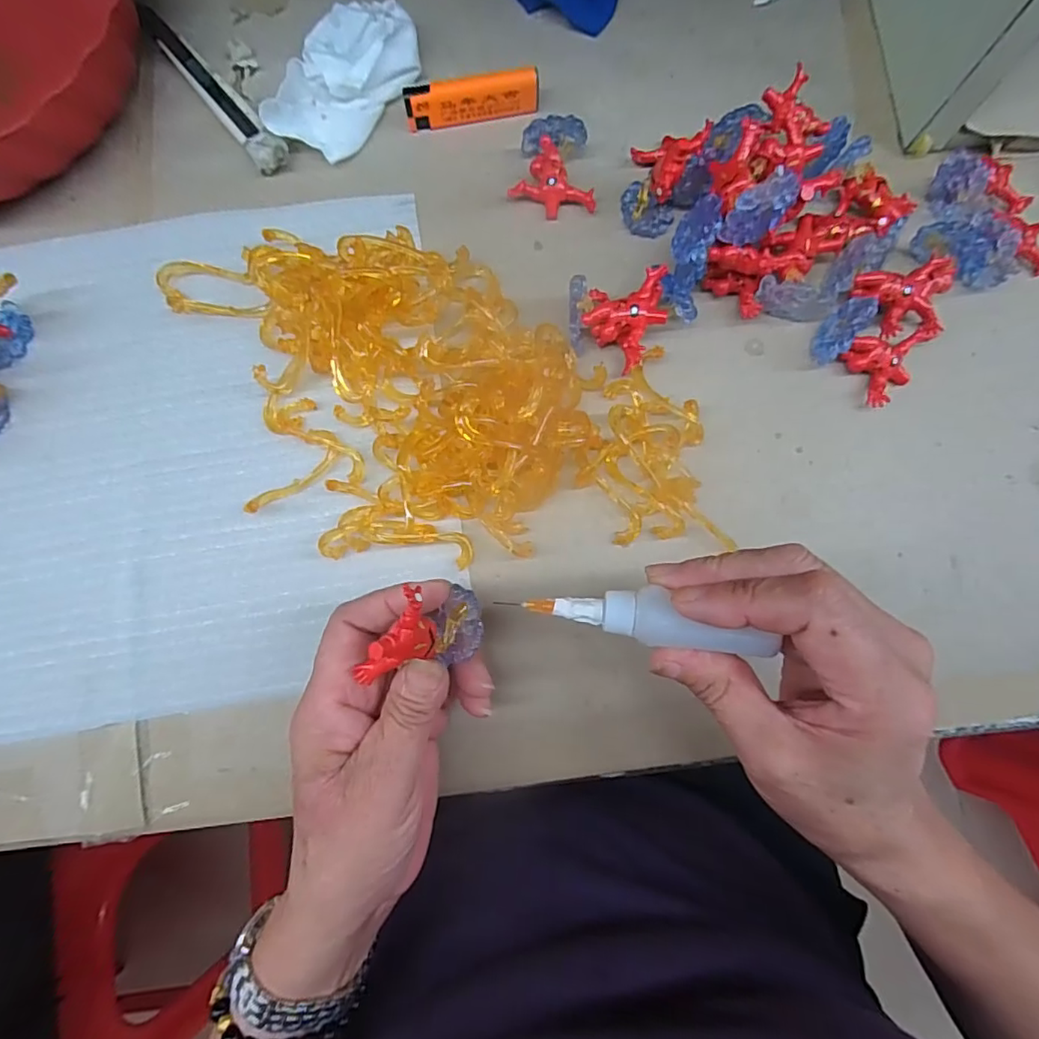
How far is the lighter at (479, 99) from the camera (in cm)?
33.7
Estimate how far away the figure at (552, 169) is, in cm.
32.3
